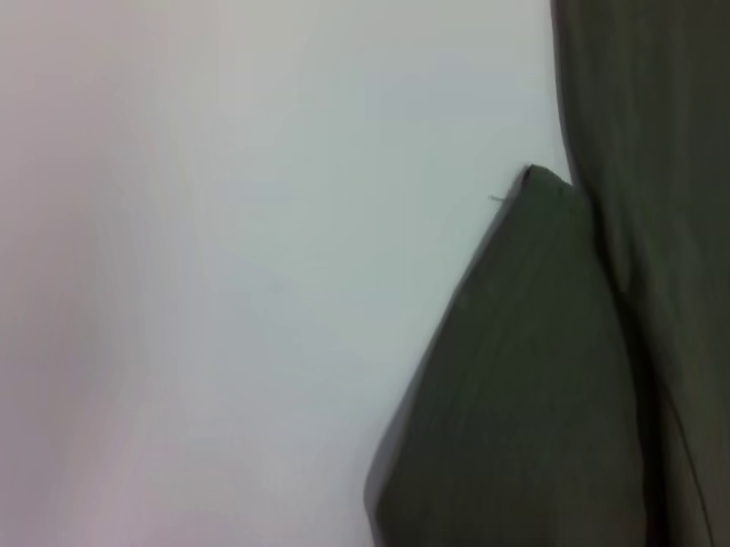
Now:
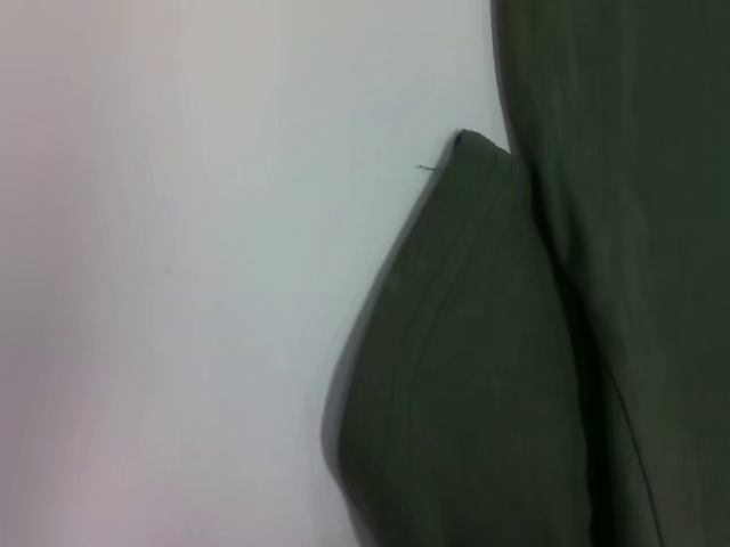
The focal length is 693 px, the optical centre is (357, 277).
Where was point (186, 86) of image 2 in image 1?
[290, 126]
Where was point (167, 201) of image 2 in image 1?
[274, 226]
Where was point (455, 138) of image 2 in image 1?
[524, 172]
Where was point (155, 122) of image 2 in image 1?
[264, 158]
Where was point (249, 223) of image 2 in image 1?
[342, 247]
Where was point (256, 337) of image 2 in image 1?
[348, 349]
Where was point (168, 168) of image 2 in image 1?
[275, 197]
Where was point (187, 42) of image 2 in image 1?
[291, 88]
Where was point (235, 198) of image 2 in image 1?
[331, 225]
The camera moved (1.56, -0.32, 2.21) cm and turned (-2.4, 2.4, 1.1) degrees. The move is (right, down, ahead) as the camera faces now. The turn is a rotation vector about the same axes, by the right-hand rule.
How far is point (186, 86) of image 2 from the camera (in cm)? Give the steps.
In image 1: (290, 126)
Lens distortion: small
Corrected for the turn = (290, 126) rotated by (2.4, -2.4, -1.1) degrees = (257, 96)
Shift in x = 257 - 186 = 71 px
Pixels from centre = 257 - 357 = -100 px
Depth = (focal length × move right - pixels from centre × move ahead) / shift = (693 × 1.56 - (-100) × 2.21) / 71 = (1081.08 - (-221)) / 71 = 1302.08 / 71 = 18.3 cm
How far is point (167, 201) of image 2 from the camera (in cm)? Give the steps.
In image 1: (274, 226)
Lens distortion: small
Corrected for the turn = (274, 226) rotated by (2.4, -2.4, -1.1) degrees = (243, 198)
Shift in x = 243 - 167 = 76 px
Pixels from centre = 243 - 357 = -114 px
Depth = (focal length × move right - pixels from centre × move ahead) / shift = (693 × 1.56 - (-114) × 2.21) / 76 = (1081.08 - (-251.94)) / 76 = 1333.02 / 76 = 17.5 cm
